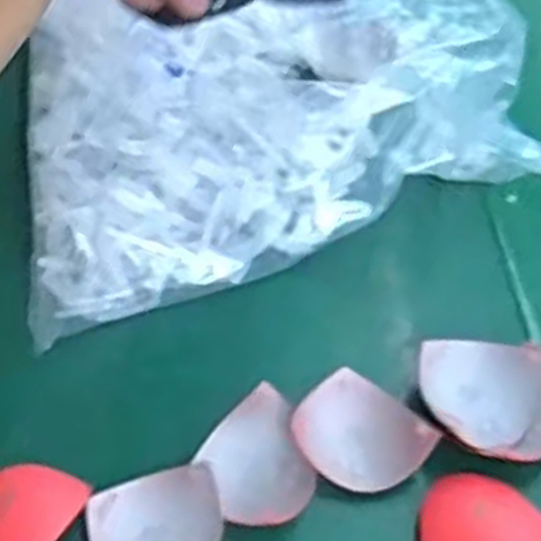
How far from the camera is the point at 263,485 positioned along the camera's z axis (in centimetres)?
45.2

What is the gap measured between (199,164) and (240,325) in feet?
0.299

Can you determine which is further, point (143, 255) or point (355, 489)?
point (143, 255)

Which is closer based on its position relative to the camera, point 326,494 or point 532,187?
point 326,494

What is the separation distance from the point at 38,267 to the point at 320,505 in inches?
7.36

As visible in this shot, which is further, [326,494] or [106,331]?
[106,331]

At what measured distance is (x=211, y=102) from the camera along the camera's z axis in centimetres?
57.7

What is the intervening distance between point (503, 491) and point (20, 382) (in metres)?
0.232

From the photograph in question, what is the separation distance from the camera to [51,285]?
0.506 meters

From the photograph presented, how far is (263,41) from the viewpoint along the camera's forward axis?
2.002 feet

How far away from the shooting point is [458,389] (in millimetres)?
486

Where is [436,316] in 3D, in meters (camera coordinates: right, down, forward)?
(0.089, 0.025, 0.551)

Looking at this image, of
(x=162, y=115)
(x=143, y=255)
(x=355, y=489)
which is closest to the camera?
(x=355, y=489)

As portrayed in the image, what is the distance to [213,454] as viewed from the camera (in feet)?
1.499

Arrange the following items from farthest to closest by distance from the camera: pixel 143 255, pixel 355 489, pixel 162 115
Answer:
pixel 162 115
pixel 143 255
pixel 355 489

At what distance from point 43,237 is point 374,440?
199 mm

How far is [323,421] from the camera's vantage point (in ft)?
1.534

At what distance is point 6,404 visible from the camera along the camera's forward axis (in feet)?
1.569

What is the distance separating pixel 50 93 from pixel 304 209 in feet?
0.531

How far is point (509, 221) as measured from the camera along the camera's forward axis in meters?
0.580

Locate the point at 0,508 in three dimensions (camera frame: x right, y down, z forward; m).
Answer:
(-0.119, 0.105, 0.436)

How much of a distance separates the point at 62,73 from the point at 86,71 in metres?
0.016

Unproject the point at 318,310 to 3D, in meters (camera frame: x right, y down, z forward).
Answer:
(0.025, 0.021, 0.532)
